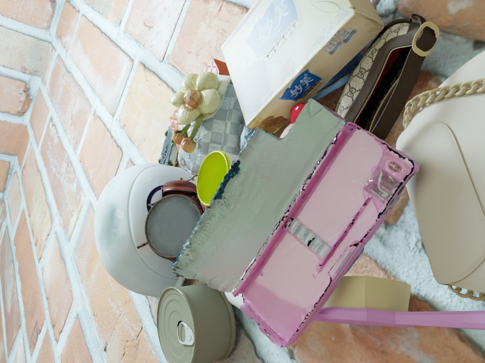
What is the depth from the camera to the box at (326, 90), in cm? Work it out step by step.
Edges: (240, 139), (360, 60)
True size parallel to the image plane ≈ 20.9 cm
Size in pixels = √((360 − 240)² + (139 − 60)²) = 144 px
Focal length ≈ 460 px
Depth = focal length × true size / size in pixels = 460 × 20.9 / 144 = 66.8 cm
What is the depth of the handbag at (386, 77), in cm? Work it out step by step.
Edges: (417, 15), (360, 127)
True size parallel to the image plane ≈ 13.8 cm
Size in pixels = √((417 − 360)² + (127 − 15)²) = 126 px
Depth = focal length × true size / size in pixels = 460 × 13.8 / 126 = 50.4 cm
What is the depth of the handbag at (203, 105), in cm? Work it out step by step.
Edges: (220, 60), (172, 141)
True size parallel to the image plane ≈ 17.9 cm
Size in pixels = √((220 − 172)² + (141 − 60)²) = 94 px
Depth = focal length × true size / size in pixels = 460 × 17.9 / 94 = 87.6 cm
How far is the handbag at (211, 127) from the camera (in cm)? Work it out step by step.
Edges: (228, 76), (182, 168)
True size parallel to the image plane ≈ 16.6 cm
Size in pixels = √((228 − 182)² + (168 − 76)²) = 103 px
Depth = focal length × true size / size in pixels = 460 × 16.6 / 103 = 74.1 cm
